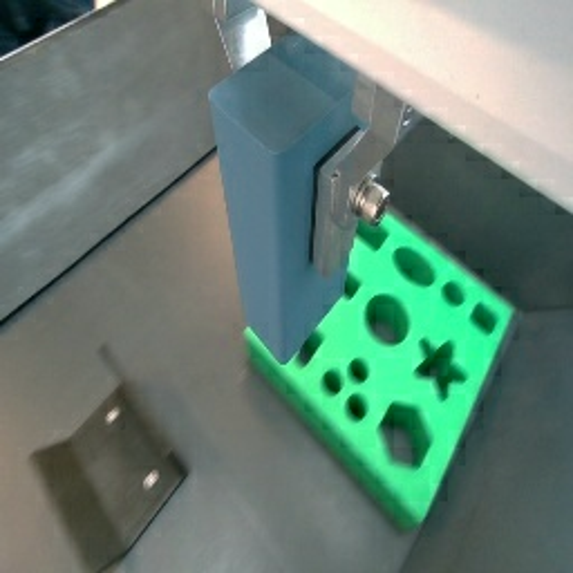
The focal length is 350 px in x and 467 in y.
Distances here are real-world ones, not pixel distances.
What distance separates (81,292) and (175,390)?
0.600 feet

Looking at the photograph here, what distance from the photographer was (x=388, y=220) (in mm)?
475

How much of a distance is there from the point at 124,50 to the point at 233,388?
0.41 metres

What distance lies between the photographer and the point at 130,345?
0.45 metres

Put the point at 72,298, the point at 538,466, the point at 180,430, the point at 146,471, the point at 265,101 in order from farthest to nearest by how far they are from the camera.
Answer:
the point at 72,298 > the point at 180,430 > the point at 146,471 > the point at 538,466 > the point at 265,101

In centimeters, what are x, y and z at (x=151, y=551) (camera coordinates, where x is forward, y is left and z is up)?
(35.2, 13.1, -20.3)

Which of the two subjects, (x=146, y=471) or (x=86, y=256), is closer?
(x=146, y=471)

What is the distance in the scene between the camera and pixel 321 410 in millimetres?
364

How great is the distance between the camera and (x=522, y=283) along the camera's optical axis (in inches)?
18.13

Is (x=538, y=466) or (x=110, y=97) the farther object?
(x=110, y=97)

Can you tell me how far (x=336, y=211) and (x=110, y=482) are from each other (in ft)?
1.21

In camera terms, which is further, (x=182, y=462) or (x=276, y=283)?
(x=182, y=462)

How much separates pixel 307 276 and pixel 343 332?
0.851 feet

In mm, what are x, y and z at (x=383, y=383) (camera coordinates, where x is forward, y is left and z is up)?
(377, -112, -79)

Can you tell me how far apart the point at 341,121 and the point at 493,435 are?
1.237 ft

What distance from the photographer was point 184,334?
0.46 metres

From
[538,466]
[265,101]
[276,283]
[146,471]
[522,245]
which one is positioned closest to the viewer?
[265,101]

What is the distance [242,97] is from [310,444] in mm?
340

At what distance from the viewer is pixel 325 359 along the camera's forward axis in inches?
15.31

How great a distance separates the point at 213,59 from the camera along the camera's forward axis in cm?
59.9

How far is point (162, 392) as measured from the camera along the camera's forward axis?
423 millimetres

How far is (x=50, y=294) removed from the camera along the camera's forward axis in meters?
0.48

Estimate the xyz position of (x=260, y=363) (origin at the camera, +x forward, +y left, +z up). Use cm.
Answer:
(42.1, 2.3, -7.0)
